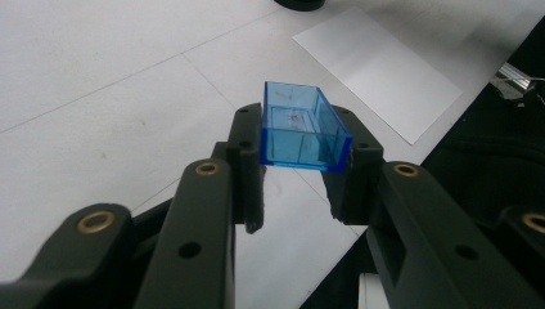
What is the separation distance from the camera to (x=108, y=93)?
7.92 inches

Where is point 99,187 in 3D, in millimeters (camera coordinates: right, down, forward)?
(-105, 20, 169)

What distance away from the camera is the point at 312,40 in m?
0.271

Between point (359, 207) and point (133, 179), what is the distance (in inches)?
5.61

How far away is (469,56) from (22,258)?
0.424 m

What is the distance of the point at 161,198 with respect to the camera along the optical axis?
0.173 metres

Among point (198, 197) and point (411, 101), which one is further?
point (411, 101)

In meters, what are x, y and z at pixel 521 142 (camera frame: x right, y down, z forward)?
(0.218, -0.010, 0.240)

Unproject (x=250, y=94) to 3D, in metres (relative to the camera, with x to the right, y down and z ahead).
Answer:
(-0.017, -0.048, 0.226)

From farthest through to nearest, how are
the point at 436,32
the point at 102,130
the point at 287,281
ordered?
the point at 436,32 → the point at 102,130 → the point at 287,281

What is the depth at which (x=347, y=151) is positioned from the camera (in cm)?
8.9

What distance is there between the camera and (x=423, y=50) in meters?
0.298

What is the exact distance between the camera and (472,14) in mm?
352

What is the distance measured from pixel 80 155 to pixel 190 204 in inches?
5.95

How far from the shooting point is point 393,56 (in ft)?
0.932

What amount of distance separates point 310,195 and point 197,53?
0.495 feet

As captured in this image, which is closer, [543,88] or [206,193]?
[206,193]

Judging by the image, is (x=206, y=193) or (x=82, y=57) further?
(x=82, y=57)

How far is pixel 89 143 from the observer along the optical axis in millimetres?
180

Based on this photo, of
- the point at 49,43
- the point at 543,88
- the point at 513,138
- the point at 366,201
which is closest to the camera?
the point at 366,201

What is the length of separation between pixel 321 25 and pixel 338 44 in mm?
29

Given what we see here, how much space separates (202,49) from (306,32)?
105 mm

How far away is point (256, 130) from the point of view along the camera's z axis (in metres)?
0.094
